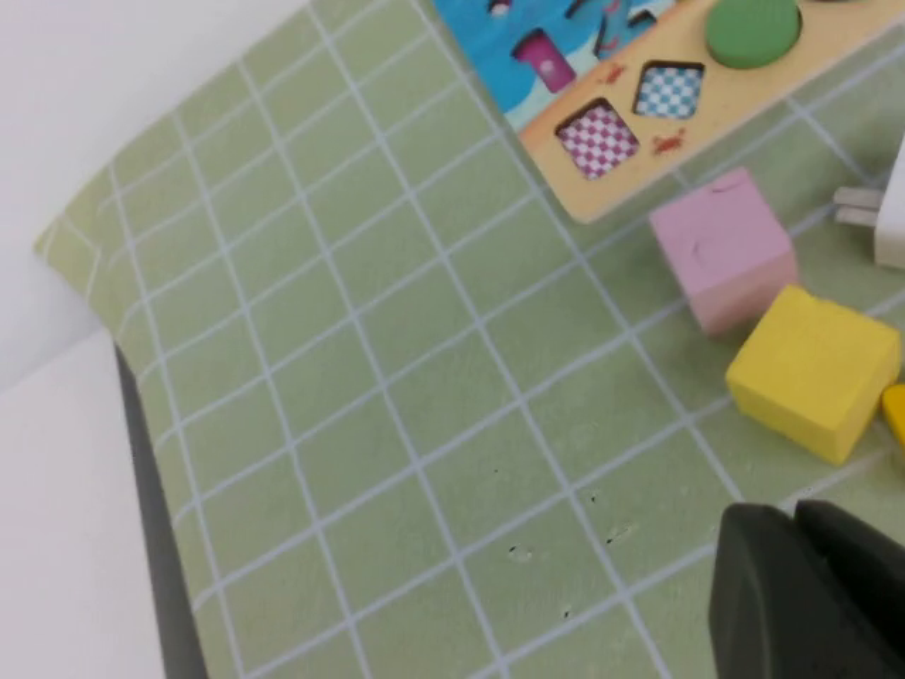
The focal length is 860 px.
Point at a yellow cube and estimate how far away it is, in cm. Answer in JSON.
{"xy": [816, 371], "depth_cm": 25.7}
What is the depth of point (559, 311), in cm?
34.5
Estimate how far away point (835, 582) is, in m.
0.091
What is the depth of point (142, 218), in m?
0.484
